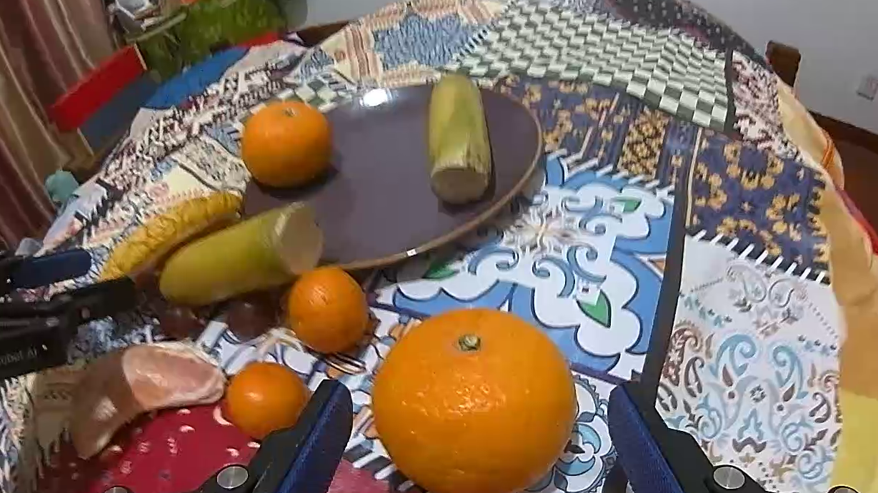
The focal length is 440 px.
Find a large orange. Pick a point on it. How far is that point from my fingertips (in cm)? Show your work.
Where the fingertips would meet: pixel (480, 402), depth ≈ 12.9 cm
Large orange: pixel (474, 404), depth ≈ 12.0 cm
Ahead = object depth - fingertip depth = 12.0 - 12.9 = -0.9 cm
Right of the fingertips ≈ -0.2 cm
Down from the fingertips ≈ -0.2 cm
Distance = √(ahead² + right² + down²) = √((-0.9)² + (-0.2)² + (-0.2)²) = 0.9 cm
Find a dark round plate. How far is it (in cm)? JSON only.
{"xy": [383, 192], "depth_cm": 26.1}
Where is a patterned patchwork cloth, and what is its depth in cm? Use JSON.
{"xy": [740, 307], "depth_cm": 19.4}
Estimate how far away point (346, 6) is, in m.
1.409
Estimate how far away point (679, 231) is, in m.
0.221
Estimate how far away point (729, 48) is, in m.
0.417
